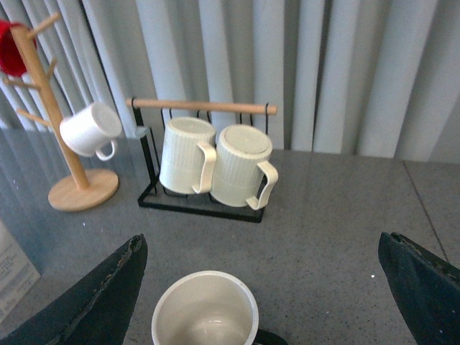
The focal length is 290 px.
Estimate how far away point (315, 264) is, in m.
0.399
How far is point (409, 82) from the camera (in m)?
0.524
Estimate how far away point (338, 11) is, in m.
0.482
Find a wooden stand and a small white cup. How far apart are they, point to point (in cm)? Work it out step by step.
Wooden stand: at (83, 190), depth ≈ 54.7 cm
Small white cup: at (189, 151), depth ≈ 40.8 cm
Gap across the image ≈ 23.2 cm
Depth gap = 54.7 - 40.8 = 13.9 cm
Straight-line distance = √(gap across the image² + depth gap²) = √(23.2² + 13.9²) = 27.0 cm
